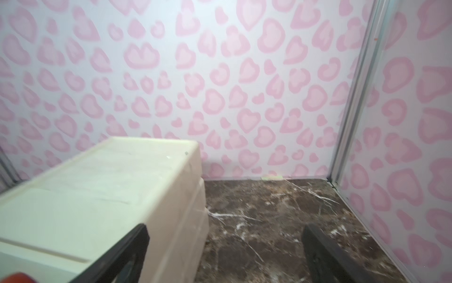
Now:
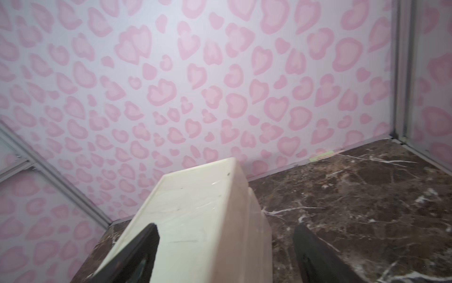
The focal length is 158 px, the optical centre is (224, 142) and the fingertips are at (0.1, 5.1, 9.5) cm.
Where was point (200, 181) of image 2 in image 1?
[150, 152]
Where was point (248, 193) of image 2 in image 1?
[199, 183]
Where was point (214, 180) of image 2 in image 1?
[170, 154]
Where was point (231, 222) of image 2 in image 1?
[174, 196]
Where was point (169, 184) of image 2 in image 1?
[117, 146]
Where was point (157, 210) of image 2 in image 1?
[92, 166]
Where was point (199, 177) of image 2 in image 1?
[151, 148]
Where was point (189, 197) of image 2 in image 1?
[135, 163]
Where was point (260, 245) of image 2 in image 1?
[193, 240]
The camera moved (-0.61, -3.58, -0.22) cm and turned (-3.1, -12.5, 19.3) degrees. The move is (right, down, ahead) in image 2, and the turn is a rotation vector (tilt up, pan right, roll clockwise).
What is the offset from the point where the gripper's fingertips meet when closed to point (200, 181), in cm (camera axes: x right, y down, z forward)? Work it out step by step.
Same point in image 1: (150, 152)
Lens distortion: small, but non-square pixels can throw off triangulation
Depth ≈ 28.1 cm
Right of the camera ≈ -4.3 cm
Down from the camera ≈ 6.4 cm
From the fingertips = (right, down, depth) − fingertips = (-4.3, 6.4, 28.1) − (0.1, 5.1, 9.5) = (-4.4, 1.3, 18.6) cm
If I closed now, would that point be between the fingertips? no
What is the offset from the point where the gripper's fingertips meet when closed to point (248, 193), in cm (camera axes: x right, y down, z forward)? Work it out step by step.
Same point in image 1: (199, 183)
Lens distortion: small
Without the rotation = (199, 183) rotated by (3.1, 12.5, -19.3) degrees = (246, 174)
Shift in y = 174 − 193 = -19 px
Pixels from centre = 174 − 142 = 32 px
Depth = (focal length × move down − pixels from centre × move ahead) ÷ shift = (158 × (-3.58) − 32 × (-0.22)) ÷ (-19) = (-565.64 − (-7.04)) ÷ (-19) = -558.6 ÷ (-19) = 29.4 cm
Right of the camera ≈ 4.5 cm
Down from the camera ≈ 8.8 cm
From the fingertips = (right, down, depth) − fingertips = (4.5, 8.8, 29.4) − (0.1, 5.1, 9.5) = (4.4, 3.7, 19.9) cm
If I closed now, would that point be between the fingertips? no
